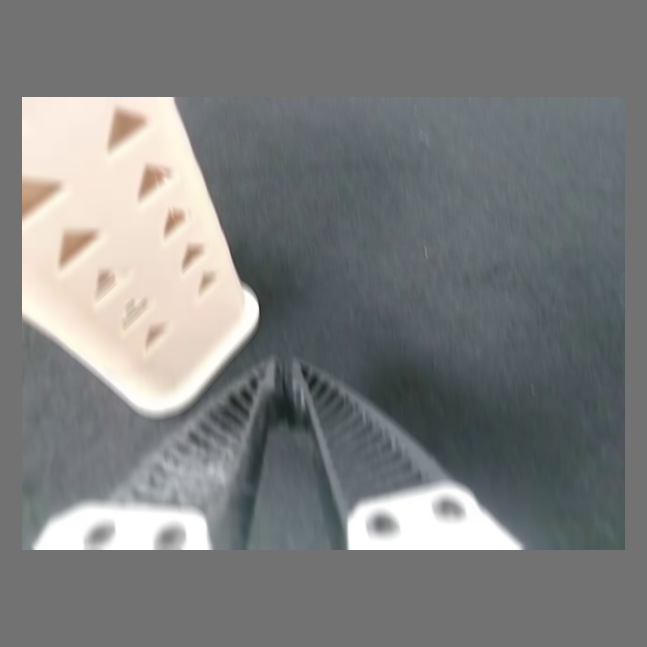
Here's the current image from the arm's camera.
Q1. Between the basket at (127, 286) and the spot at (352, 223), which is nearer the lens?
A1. basket at (127, 286)

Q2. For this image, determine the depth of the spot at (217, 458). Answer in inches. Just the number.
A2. 3.6

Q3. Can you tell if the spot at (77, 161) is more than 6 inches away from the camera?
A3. No

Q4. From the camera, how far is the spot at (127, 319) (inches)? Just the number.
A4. 5.1

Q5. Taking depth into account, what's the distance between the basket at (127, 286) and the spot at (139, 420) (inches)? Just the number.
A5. 3.0

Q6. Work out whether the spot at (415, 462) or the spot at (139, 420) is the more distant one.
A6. spot at (139, 420)

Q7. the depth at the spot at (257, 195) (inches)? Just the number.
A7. 9.2

